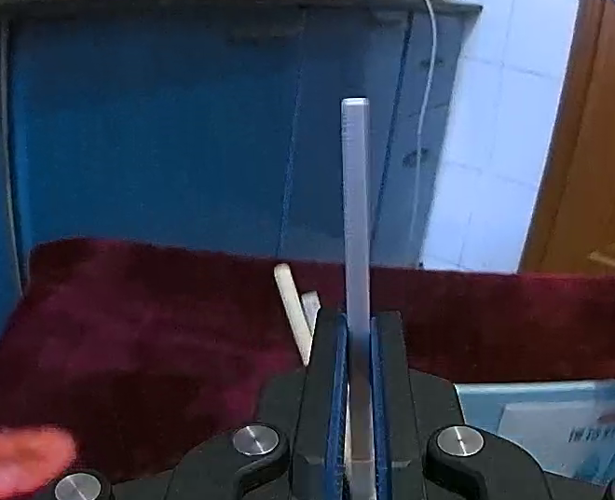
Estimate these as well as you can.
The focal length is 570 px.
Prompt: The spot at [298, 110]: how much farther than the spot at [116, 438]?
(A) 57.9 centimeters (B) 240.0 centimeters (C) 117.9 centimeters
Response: (A)

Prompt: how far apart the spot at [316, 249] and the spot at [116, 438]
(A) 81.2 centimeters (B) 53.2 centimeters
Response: (A)

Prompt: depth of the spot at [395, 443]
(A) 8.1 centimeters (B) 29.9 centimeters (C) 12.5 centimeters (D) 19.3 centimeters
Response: (A)

